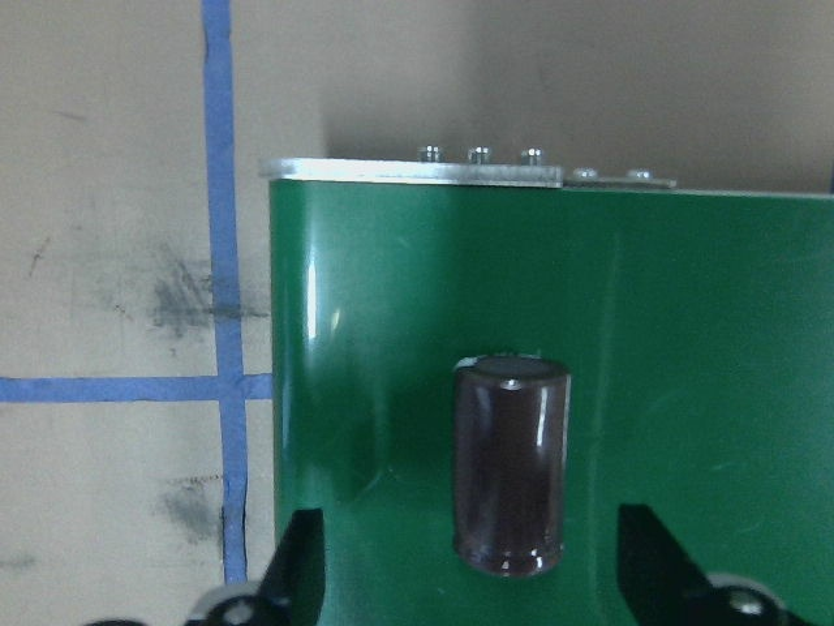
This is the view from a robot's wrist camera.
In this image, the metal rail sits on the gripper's left.
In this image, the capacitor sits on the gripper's right.
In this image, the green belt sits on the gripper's right.
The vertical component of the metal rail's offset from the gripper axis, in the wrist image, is 0.096 meters up.
